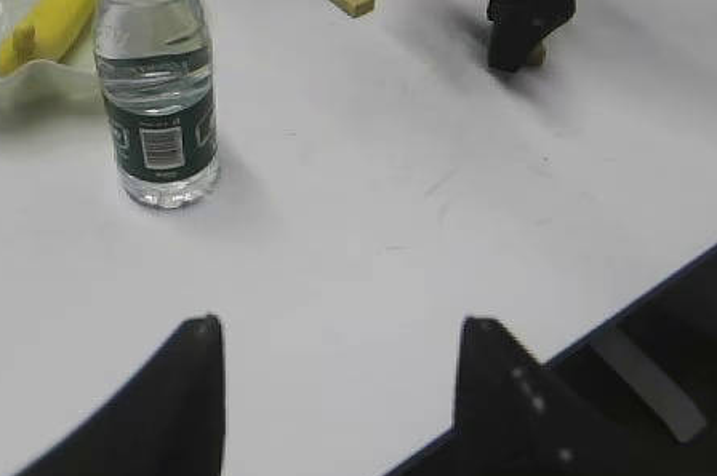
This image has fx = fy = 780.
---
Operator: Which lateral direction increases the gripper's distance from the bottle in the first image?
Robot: right
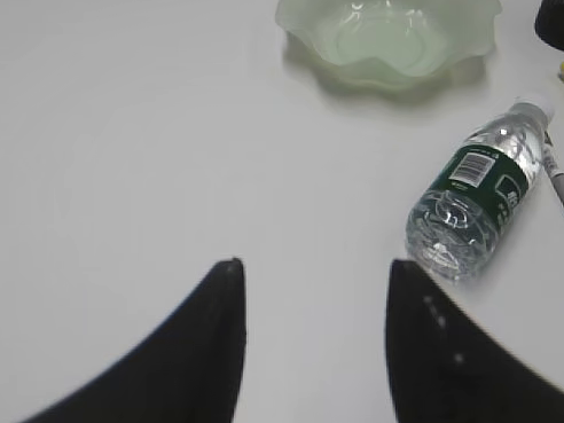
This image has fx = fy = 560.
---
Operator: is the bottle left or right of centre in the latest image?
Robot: right
